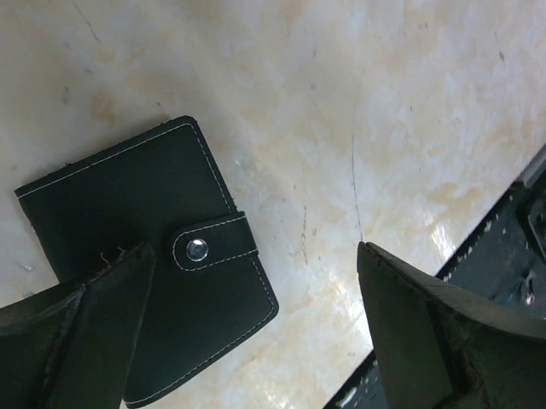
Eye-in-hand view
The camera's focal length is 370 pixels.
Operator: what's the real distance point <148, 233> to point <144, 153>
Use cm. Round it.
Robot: 3 cm
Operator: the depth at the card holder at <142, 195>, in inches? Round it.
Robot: 6 in
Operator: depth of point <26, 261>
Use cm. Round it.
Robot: 14 cm
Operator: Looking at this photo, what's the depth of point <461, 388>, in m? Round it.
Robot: 0.08 m
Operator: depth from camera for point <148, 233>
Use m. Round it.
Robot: 0.15 m
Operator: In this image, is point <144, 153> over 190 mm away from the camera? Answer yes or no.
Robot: no
